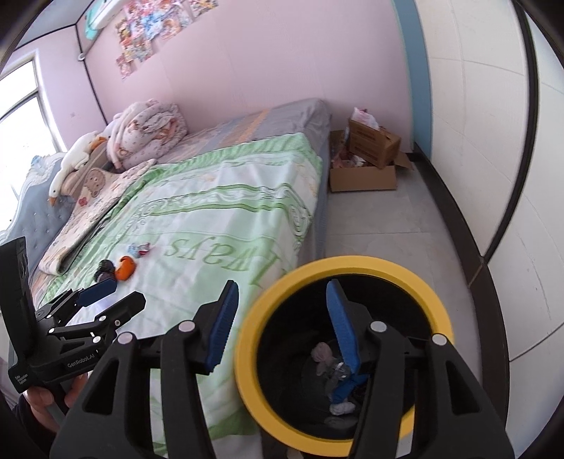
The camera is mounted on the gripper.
What is the depth value of the point at 394,72? Report lengths in cm. A rough figure will do. Leave out the unit. 102
Which of the point at 359,80 and the point at 214,172 is at the front, depth-wise? point at 214,172
What's the range from the camera to the point at 261,56? Report lengths in cm. A rough figure will do. Leave out the unit. 116
